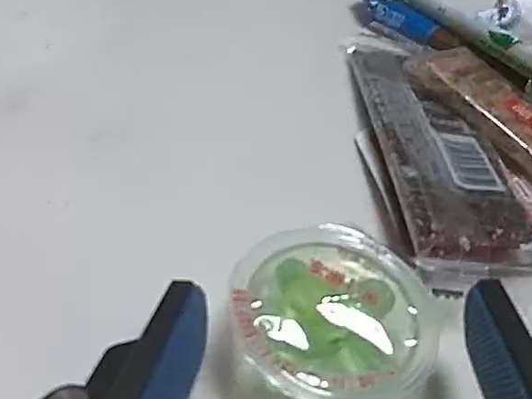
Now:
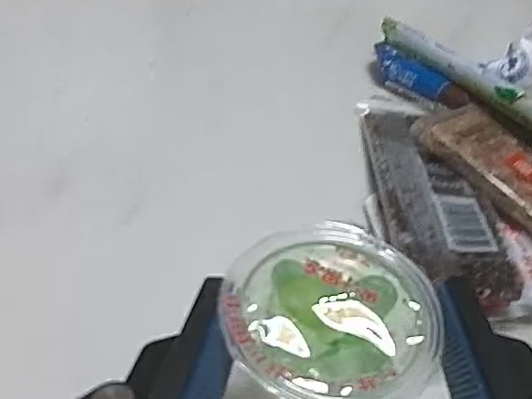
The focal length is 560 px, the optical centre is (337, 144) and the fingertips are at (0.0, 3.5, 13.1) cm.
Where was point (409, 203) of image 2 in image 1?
[409, 138]
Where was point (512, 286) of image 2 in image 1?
[523, 228]
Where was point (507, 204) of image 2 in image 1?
[509, 145]
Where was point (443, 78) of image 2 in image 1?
[433, 21]
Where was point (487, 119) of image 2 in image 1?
[481, 62]
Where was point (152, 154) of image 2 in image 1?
[122, 80]
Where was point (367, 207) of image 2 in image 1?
[359, 142]
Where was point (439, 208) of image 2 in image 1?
[440, 145]
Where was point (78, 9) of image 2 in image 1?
out of view
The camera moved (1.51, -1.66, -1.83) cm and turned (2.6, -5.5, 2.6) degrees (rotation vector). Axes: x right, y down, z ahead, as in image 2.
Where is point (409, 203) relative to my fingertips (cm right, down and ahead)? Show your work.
Same point in image 1: (409, 138)
Lens distortion: small
Corrected for the turn = (409, 138) rotated by (-2.6, 5.5, -2.6) degrees = (465, 159)
Parallax in x = 465 - 409 = 56 px
Pixels from centre = 465 - 337 = 128 px
Depth = (focal length * move right - pixels from centre * move ahead) / parallax = (560 * 1.51 - 128 * (-1.83)) / 56 = (845.6 - (-234.24)) / 56 = 1079.84 / 56 = 19.3 cm
Right of the camera = (x - centre x) * depth / focal length = (409 - 337) * 19.3 / 560 = 2.5 cm
Down from the camera = (y - centre y) * depth / focal length = (203 - 144) * 19.3 / 560 = 2.0 cm
From the fingertips = (right, down, depth) - fingertips = (2.5, 2.0, 19.3) - (0.0, 3.5, 13.1) = (2.5, -1.5, 6.2) cm
Is that point where the fingertips would close? no
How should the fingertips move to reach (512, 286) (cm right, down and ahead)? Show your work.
Same point in image 1: (523, 228)
Lens distortion: large, but it mostly cancels out here
Corrected for the turn = (523, 228) rotated by (-2.6, 5.5, -2.6) degrees = (591, 248)
Parallax in x = 591 - 512 = 79 px
Pixels from centre = 591 - 337 = 254 px
Depth = (focal length * move right - pixels from centre * move ahead) / parallax = (560 * 1.51 - 254 * (-1.83)) / 79 = (845.6 - (-464.82)) / 79 = 1310.42 / 79 = 16.6 cm
Right of the camera ~ 5.5 cm
Down from the camera ~ 4.4 cm
From the fingertips = (right, down, depth) - fingertips = (5.5, 4.4, 16.6) - (0.0, 3.5, 13.1) = (5.5, 0.9, 3.5) cm
Is that point where the fingertips would close? no
